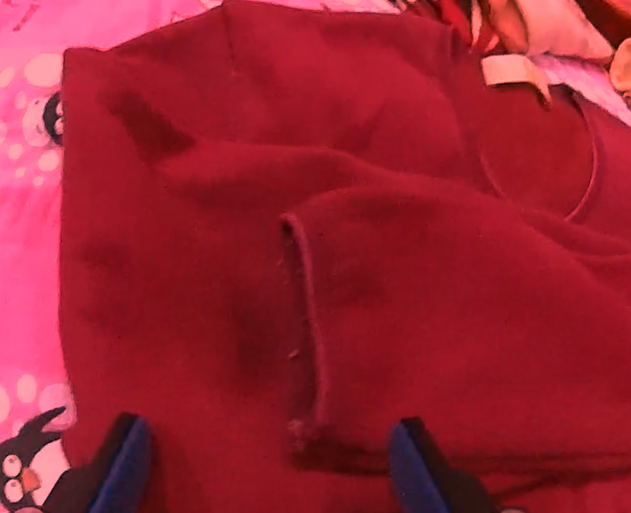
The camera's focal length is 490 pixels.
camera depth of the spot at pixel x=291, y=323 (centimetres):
15
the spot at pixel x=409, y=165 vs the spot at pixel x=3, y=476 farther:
spot at pixel x=409, y=165
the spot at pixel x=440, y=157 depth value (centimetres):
20
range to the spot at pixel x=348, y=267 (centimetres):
16
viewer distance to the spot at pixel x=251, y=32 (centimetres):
18
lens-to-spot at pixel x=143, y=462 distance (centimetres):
10
